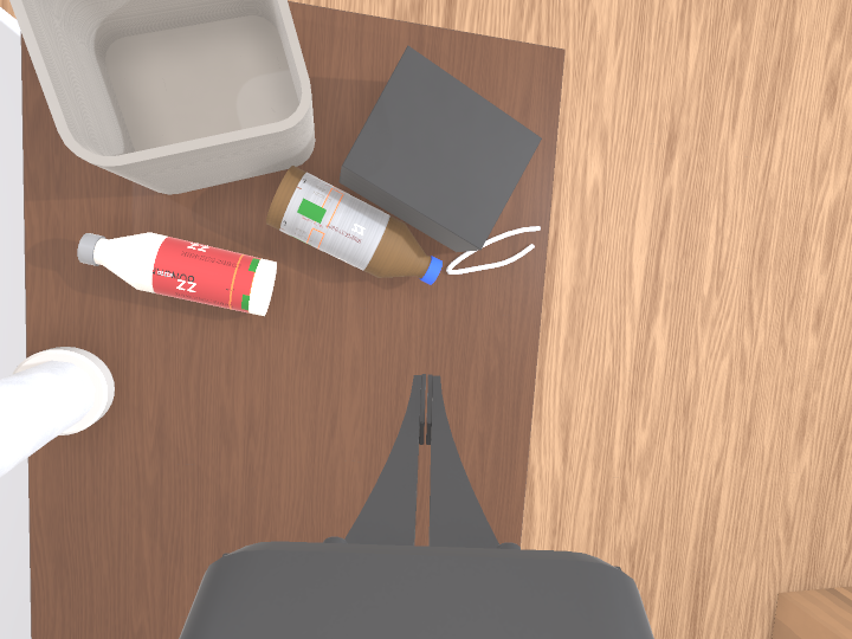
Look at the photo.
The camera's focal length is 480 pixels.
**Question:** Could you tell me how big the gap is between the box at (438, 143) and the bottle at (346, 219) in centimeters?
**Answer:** 0.7

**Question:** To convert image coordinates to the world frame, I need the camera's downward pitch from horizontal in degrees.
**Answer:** 77

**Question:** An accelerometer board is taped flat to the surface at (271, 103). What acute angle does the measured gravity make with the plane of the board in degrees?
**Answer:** 90

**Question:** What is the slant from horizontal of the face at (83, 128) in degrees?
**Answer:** 90

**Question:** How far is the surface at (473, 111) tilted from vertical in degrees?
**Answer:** 90

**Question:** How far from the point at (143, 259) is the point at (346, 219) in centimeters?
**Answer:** 19.4

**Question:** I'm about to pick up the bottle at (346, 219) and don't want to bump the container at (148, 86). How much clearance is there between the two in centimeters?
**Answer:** 0.5

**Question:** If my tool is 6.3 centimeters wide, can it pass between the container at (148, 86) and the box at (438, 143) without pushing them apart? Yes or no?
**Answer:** no

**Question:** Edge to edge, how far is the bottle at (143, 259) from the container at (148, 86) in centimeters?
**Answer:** 4.2

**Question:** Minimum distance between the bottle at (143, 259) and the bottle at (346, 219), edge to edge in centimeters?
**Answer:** 3.2

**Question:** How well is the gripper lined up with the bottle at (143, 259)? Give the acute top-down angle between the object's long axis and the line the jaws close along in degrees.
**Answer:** 12

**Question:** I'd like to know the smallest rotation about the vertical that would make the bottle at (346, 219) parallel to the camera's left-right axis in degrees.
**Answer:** 26

